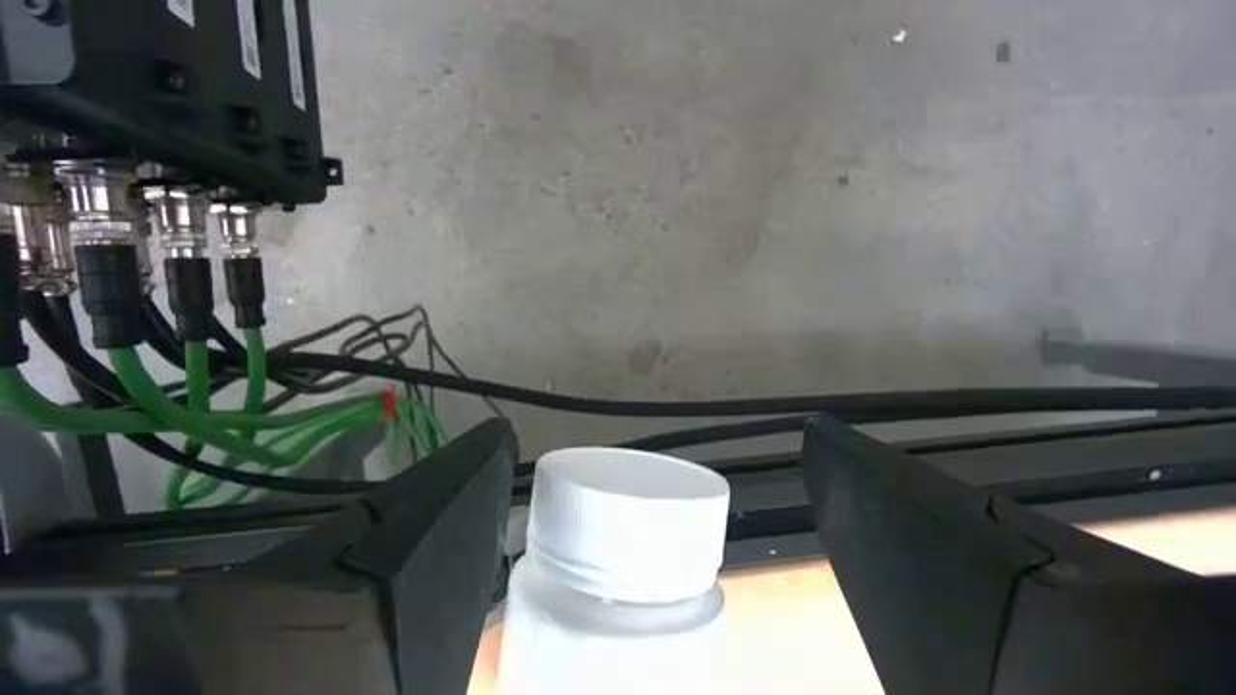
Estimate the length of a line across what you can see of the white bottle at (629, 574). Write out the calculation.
Real span ≈ 3.7 cm
Edges: (515, 569), (715, 578)
Span in the image = sqrt((715 - 515)^2 + (578 - 569)^2) = 200 px
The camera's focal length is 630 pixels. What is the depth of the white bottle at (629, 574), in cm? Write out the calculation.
Distance = focal length * real span / span in the image = 630 * 3.7 / 200 = 11.7 cm
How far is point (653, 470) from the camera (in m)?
0.121
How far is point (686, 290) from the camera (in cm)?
102.1
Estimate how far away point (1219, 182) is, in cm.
108.7
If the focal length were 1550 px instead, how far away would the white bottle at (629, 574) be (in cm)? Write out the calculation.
Distance = focal length * real span / span in the image = 1550 * 3.7 / 200 = 28.7 cm
